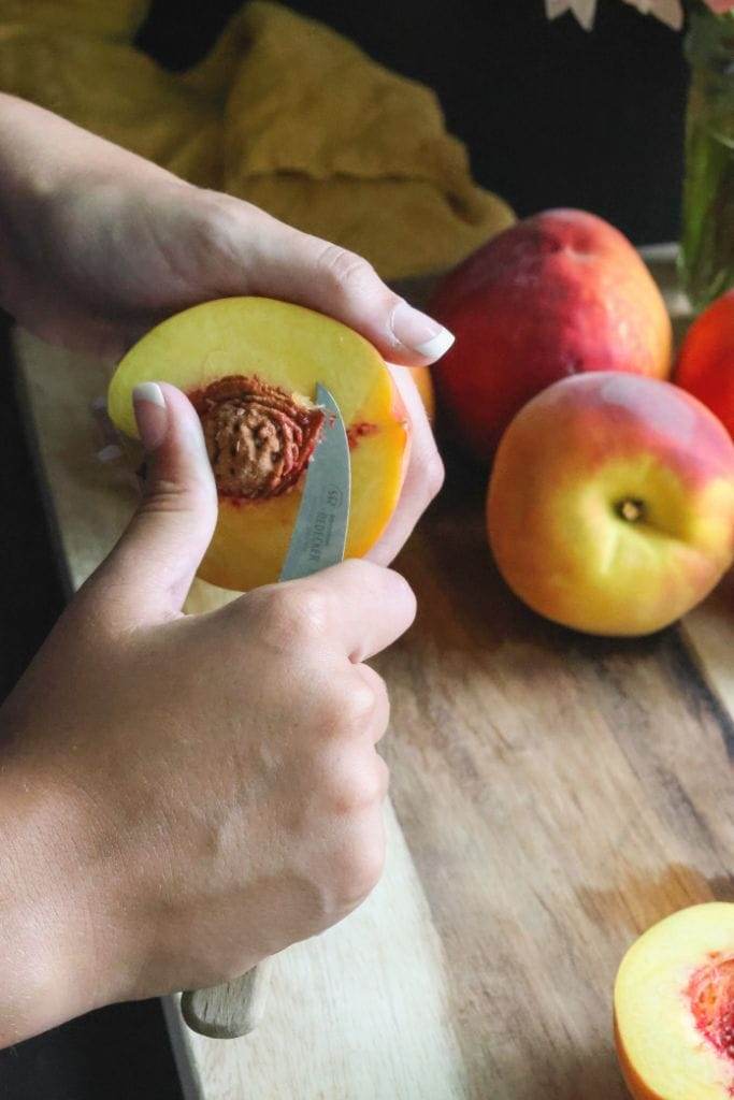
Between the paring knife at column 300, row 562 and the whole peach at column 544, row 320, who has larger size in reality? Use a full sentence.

Of the two objects, the paring knife at column 300, row 562 and the whole peach at column 544, row 320, the larger is the paring knife.

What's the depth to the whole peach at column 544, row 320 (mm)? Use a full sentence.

From the viewpoint of this photo, the whole peach at column 544, row 320 is 566 mm away.

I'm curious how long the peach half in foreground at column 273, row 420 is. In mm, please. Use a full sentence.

Measured along its longest side, the peach half in foreground at column 273, row 420 is about 74 mm.

